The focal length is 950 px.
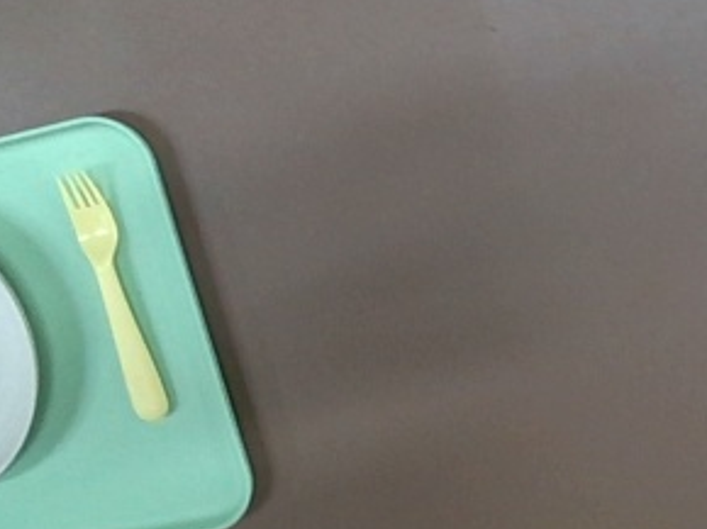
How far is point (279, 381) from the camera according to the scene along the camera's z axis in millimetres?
590

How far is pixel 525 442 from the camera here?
56.6 centimetres

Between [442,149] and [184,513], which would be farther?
[184,513]

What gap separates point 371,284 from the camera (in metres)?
0.562

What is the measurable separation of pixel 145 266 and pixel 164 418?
9.6cm

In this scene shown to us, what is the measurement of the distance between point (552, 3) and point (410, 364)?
22.5 centimetres

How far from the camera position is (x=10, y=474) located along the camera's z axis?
25.23 inches

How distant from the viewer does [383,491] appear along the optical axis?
59.4cm

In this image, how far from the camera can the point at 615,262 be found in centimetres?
52.7

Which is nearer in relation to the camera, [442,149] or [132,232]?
[442,149]

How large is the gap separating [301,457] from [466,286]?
153 millimetres

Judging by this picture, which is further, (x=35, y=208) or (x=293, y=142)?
(x=35, y=208)

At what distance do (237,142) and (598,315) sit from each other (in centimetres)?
23.1

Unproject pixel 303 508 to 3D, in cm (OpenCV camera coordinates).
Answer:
(-3.0, 15.4, 60.9)

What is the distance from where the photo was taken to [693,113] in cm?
49.7

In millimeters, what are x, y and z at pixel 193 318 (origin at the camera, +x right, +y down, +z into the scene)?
(-94, 32, 588)

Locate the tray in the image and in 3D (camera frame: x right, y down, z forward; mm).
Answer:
(81, 515), at (-171, 161, 638)

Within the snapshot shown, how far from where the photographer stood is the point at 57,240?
59.4cm
